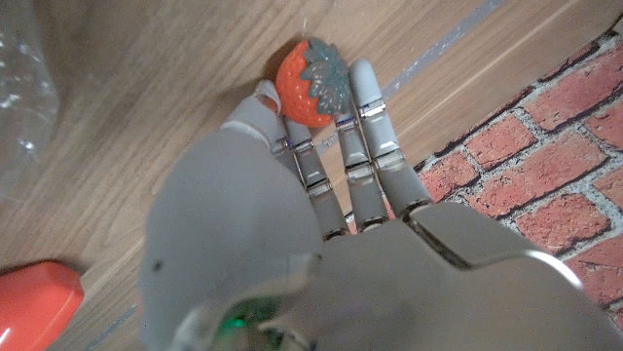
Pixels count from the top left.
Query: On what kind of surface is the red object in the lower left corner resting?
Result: The red object is resting on a wood-grain surface.
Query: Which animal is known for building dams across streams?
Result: The beaver
Query: Need to know if the spot at pixel (79, 83) is further from the camera than the spot at pixel (452, 154). True or false?
Result: false
Query: Say the depth of the spot at pixel (65, 57). Tell me briefly.
Result: Maybe 87 mm.
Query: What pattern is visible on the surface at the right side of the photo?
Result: A red brick pattern
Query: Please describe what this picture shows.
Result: A robotic hand with grey, metallic fingers reaches toward a strawberry-shaped object on a wood-grain surface, with a red brick-patterned area to the right.
Query: How far away does the green leaf cap seen at (310, 68) sit from the point where this was shot? Tell me briefly.
Result: 108 mm.
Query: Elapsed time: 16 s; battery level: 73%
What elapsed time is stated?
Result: The stated elapsed time is 16 seconds.
